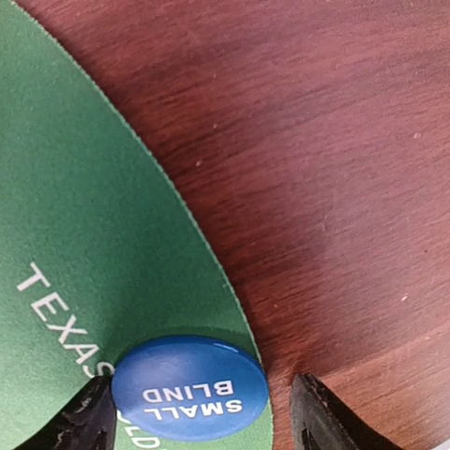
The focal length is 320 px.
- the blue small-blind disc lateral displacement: left: 6mm
